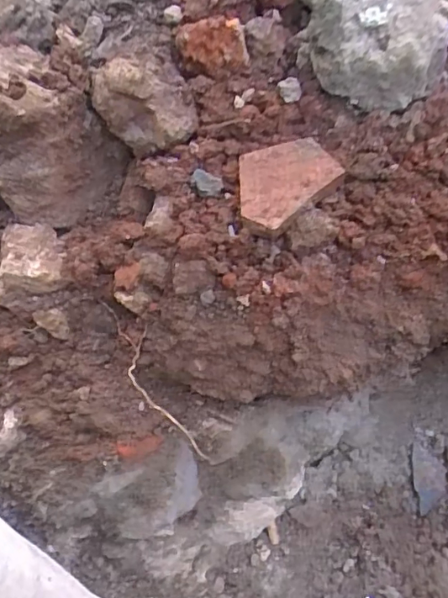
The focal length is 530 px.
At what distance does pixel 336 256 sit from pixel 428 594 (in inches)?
10.53

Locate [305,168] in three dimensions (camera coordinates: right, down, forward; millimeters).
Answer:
(39, -63, 270)

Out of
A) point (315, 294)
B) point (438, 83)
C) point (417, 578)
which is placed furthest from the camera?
point (417, 578)

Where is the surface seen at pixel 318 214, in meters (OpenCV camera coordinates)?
(0.045, -0.040, 0.266)

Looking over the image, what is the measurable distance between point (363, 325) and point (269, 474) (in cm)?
11.6

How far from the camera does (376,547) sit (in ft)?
1.245

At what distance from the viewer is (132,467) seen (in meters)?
0.291

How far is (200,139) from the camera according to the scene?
29.2 cm

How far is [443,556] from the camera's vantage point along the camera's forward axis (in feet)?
1.248

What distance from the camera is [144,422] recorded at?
0.290m

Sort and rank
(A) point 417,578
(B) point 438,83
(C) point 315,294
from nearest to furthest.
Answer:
(C) point 315,294
(B) point 438,83
(A) point 417,578

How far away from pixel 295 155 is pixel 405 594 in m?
0.311

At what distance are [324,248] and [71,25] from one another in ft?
0.650

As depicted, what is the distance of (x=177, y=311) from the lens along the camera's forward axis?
274 mm

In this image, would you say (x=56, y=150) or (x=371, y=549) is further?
(x=371, y=549)

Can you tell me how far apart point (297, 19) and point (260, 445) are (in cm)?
24.9

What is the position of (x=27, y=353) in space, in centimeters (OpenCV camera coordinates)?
(-11.2, 3.1, 29.2)

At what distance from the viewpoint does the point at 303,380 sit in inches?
10.64

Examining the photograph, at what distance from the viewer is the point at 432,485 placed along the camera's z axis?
1.293ft

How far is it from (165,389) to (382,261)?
5.40 inches

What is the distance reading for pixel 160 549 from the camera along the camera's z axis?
32.7 centimetres

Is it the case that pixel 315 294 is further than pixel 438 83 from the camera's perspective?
No

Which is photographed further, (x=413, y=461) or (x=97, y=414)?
(x=413, y=461)
